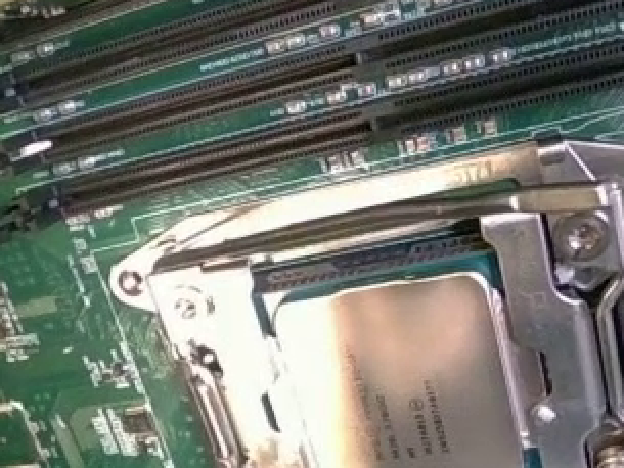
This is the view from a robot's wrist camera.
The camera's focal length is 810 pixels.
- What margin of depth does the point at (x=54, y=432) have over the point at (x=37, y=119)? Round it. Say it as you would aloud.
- Three centimetres
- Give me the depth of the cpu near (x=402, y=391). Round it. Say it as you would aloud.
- Fourteen centimetres
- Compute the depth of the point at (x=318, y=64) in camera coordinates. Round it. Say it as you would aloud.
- Thirteen centimetres
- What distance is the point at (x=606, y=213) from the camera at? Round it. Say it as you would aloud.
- Thirteen centimetres
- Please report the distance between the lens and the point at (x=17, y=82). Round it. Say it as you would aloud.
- Fourteen centimetres
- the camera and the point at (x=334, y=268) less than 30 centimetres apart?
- Yes
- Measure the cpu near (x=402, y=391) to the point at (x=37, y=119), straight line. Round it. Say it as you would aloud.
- Eight centimetres
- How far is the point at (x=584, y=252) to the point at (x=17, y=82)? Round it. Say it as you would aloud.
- Ten centimetres
